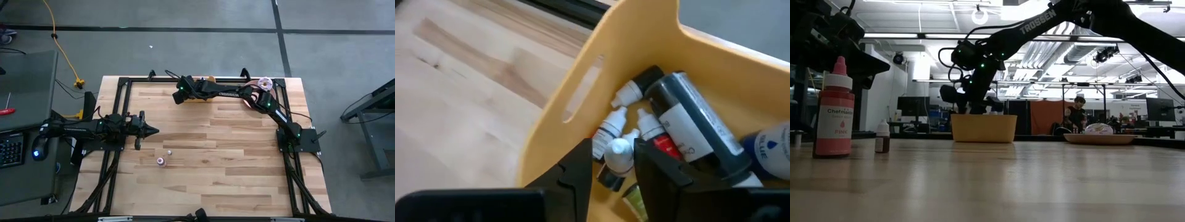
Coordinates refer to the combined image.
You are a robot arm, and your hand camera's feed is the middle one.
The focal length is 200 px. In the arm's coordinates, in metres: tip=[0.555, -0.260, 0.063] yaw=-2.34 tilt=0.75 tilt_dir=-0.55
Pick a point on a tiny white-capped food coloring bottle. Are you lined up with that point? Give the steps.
Tiny white-capped food coloring bottle: at (618, 151)
Where the gripper would land if lowered straight down: (615, 145)
Offset right in the picture ≈ 0.003 m
Offset up in the picture ≈ -0.004 m
Picture right, in the arm's axes = (cos(yaw), sin(yaw)) = (cos(-2.34), sin(-2.34)) = (-0.696, -0.718)
Picture up, in the arm's axes = (-sin(yaw), cos(yaw)) = (0.718, -0.696)
Move = offset right × picture right + offset up × picture up = 0.003 × (-0.696, -0.718) + (-0.004) × (0.718, -0.696) = (-0.005, 0.001) m
New position = tip + move = (0.555, -0.260) + (-0.005, 0.001) = (0.550, -0.259) m
Length of the move = √((-0.005)² + 0.001²) = 0.005 m
Lined up (within 0.02 m)? 0.005 < 0.02, so yes
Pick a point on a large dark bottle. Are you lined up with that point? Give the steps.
Large dark bottle: at (691, 123)
Where the gripper would land if lowered straight down: (615, 145)
Offset right in the picture ≈ 0.048 m
Offset up in the picture ≈ 0.018 m
Picture right, in the arm's axes = (cos(yaw), sin(yaw)) = (cos(-2.34), sin(-2.34)) = (-0.696, -0.718)
Picture up, in the arm's axes = (-sin(yaw), cos(yaw)) = (0.718, -0.696)
Move = offset right × picture right + offset up × picture up = 0.048 × (-0.696, -0.718) + 0.018 × (0.718, -0.696) = (-0.020, -0.047) m
New position = tip + move = (0.555, -0.260) + (-0.020, -0.047) = (0.535, -0.307) m
Length of the move = √((-0.020)² + (-0.047)²) = 0.051 m
Lined up (within 0.02 m)? 0.051 ≥ 0.02, so no
